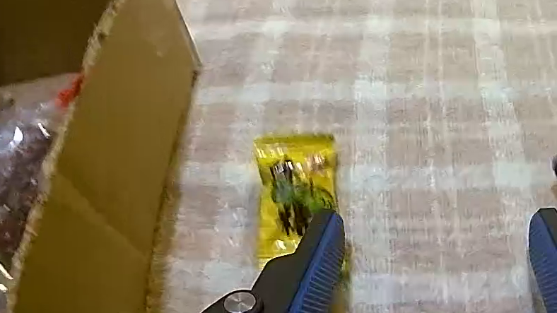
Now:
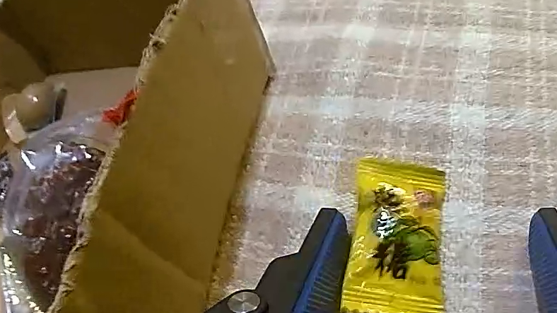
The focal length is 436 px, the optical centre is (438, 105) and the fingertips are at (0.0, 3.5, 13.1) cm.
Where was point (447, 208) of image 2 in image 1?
[354, 171]
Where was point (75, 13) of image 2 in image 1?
[20, 24]
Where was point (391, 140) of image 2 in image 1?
[303, 117]
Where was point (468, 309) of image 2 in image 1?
[379, 258]
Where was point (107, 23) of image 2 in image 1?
[47, 33]
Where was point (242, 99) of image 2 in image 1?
[172, 89]
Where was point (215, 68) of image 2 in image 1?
[148, 61]
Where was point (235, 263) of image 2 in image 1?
[173, 236]
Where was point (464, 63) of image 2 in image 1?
[367, 47]
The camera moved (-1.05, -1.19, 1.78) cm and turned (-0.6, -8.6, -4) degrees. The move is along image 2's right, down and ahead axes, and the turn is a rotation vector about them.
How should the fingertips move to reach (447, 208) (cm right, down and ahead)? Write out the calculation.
In image 1: (354, 171)
Lens distortion: small
Corrected for the turn = (354, 171) rotated by (0.6, 8.6, 4) degrees = (416, 162)
Parallax in y = 162 - 208 = -46 px
Pixels from centre = 162 - 105 = 57 px
Depth = (focal length * move down - pixels from centre * move ahead) / parallax = (436 * (-1.19) - 57 * 1.78) / (-46) = (-518.84 - 101.46) / (-46) = -620.3 / (-46) = 13.5 cm
Right of the camera = (x - centre x) * depth / focal length = (447 - 438) * 13.5 / 436 = 0.3 cm
Down from the camera = (y - centre y) * depth / focal length = (208 - 105) * 13.5 / 436 = 3.2 cm
From the fingertips = (right, down, depth) - fingertips = (0.3, 3.2, 13.5) - (0.0, 3.5, 13.1) = (0.3, -0.3, 0.4) cm
Is that point where the fingertips would close? yes
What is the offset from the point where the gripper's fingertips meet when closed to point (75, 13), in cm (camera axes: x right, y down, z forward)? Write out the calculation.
In image 1: (20, 24)
Lens distortion: too large to triangulate
Estimated depth: about 15.2 cm
Right of the camera: about -17.5 cm
Down from the camera: about -4.4 cm
From the fingertips = (right, down, depth) - fingertips = (-17.5, -4.4, 15.2) - (0.0, 3.5, 13.1) = (-17.5, -7.9, 2.1) cm
Is that point where the fingertips would close? no
